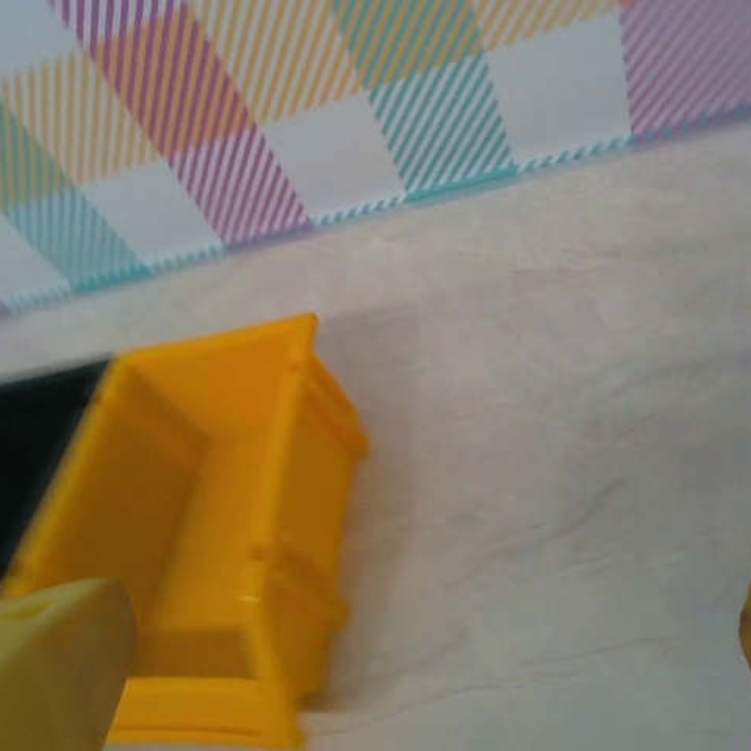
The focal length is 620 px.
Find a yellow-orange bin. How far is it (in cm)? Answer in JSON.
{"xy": [199, 492], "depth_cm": 35.3}
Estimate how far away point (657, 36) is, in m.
0.393
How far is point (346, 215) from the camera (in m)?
0.512
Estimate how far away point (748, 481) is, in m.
0.260
